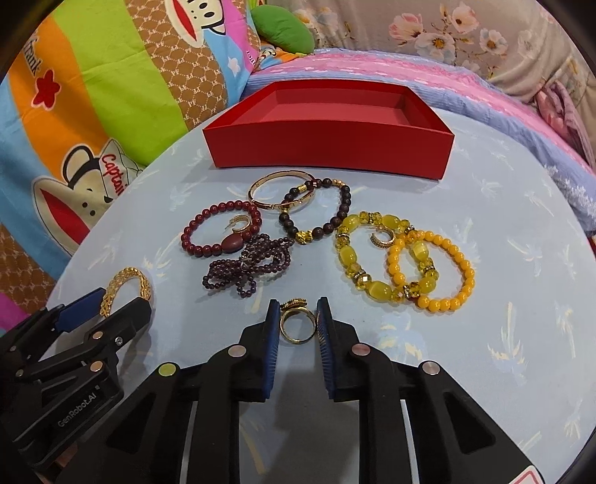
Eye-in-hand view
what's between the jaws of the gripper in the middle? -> a gold ring
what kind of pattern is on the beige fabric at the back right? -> pink and white flowers
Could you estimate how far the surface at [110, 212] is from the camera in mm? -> 223 millimeters from the camera.
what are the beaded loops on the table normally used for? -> wearing on the wrist as jewelry
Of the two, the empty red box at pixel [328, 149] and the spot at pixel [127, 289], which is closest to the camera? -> The spot at pixel [127, 289], it seems.
